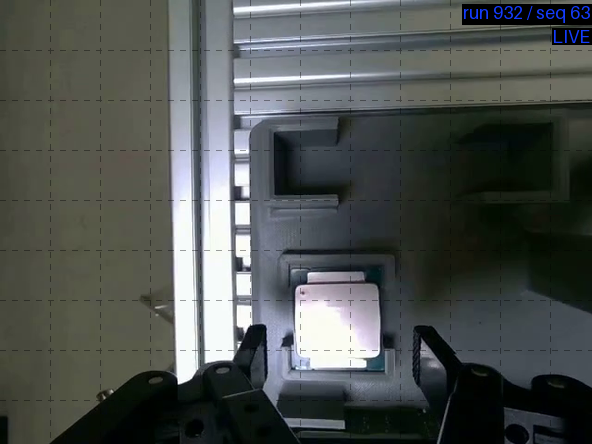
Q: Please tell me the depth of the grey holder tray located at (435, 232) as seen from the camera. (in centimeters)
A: 18.5cm.
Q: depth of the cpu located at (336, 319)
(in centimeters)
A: 17.7cm.
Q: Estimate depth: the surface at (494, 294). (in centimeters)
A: 18.4cm.
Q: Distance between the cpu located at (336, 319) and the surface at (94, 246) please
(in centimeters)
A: 110.9cm.
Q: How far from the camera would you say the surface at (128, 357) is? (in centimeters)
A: 108.8cm.
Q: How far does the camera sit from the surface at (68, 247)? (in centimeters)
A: 110.1cm.
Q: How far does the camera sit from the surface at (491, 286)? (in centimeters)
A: 18.4cm.
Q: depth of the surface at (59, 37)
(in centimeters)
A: 109.3cm.
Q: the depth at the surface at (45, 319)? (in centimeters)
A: 111.5cm.
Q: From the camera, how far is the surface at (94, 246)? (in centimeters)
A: 109.2cm.
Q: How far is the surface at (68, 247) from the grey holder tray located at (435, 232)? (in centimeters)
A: 119.4cm.
